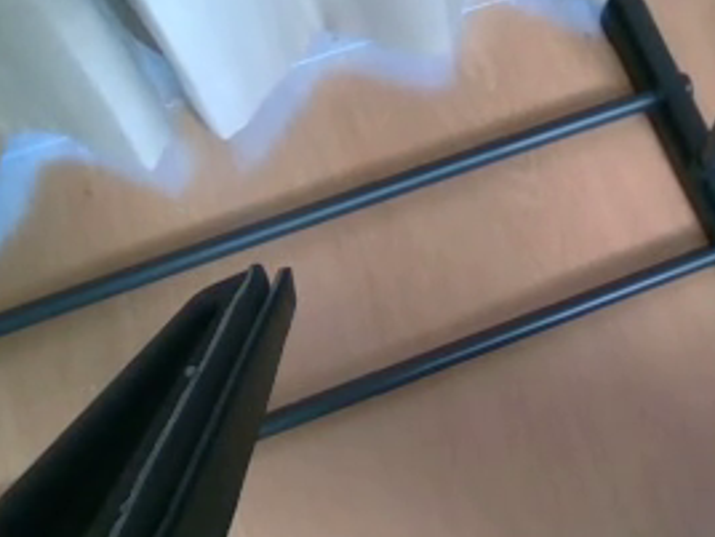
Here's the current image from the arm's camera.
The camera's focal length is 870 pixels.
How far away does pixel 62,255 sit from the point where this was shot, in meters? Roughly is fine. about 0.85 meters
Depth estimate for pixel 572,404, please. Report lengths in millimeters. about 739 millimeters
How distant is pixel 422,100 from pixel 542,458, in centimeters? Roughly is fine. about 37 centimeters
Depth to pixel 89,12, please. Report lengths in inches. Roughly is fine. about 26 inches
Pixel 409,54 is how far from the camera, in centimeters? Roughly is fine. about 89 centimeters
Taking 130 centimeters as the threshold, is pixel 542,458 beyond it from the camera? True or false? false
